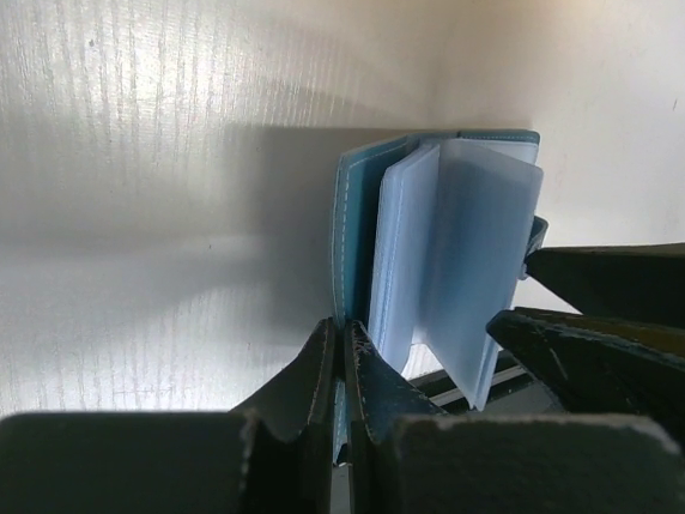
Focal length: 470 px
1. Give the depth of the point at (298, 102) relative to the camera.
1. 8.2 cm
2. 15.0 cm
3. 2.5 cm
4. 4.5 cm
2
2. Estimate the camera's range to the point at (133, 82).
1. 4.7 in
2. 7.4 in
1
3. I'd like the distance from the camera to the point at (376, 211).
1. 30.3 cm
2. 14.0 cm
2
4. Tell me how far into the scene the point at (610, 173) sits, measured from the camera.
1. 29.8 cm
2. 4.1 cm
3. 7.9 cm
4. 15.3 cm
1
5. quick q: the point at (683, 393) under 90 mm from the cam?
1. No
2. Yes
1
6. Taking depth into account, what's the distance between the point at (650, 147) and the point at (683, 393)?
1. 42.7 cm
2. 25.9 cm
2
